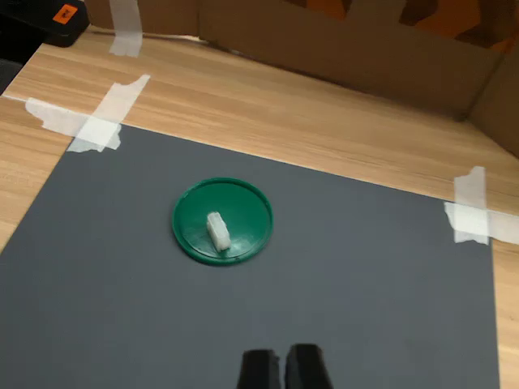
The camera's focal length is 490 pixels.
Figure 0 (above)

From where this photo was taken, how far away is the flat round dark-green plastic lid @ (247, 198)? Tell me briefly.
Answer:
Around 0.452 meters.
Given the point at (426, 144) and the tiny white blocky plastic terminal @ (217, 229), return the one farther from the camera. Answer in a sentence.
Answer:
I'd go with the point at (426, 144).
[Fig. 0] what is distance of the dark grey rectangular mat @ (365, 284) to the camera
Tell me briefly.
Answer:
Depth: 0.415 meters.
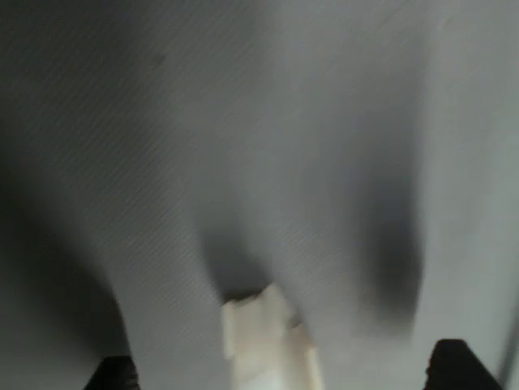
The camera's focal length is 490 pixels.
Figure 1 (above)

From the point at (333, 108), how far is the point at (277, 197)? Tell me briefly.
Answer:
Close to 0.024 meters.
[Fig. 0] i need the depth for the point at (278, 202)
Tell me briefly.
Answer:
Approximately 0.457 meters.
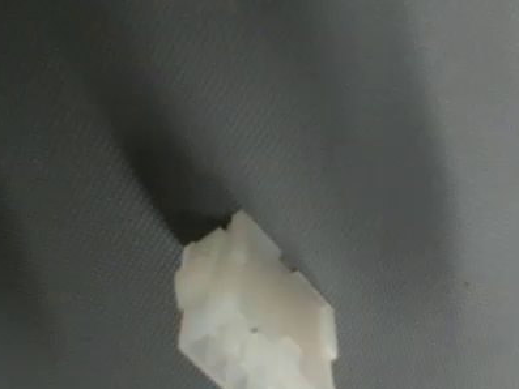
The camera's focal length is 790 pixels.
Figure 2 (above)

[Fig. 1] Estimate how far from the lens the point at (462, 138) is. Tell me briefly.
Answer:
Roughly 0.108 meters from the viewpoint.
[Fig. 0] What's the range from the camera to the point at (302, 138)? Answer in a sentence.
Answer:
Its depth is about 0.506 meters.
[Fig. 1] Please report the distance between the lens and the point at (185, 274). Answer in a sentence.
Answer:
The depth is 0.123 meters.
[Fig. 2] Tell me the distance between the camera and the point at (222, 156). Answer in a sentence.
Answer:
The camera is 0.142 meters from the point at (222, 156).
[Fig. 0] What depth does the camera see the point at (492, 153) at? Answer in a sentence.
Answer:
The depth is 0.514 meters.
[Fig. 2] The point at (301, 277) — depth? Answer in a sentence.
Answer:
Its depth is about 0.153 meters.
